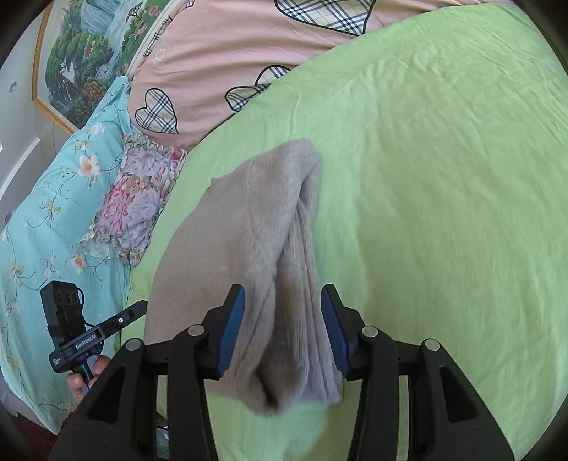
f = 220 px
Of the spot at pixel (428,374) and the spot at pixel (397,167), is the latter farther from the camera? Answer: Yes.
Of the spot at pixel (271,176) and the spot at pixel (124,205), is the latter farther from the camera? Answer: Yes.
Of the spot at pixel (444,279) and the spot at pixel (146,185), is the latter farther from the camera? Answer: Yes.
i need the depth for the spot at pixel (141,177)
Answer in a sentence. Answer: That's 23 in.
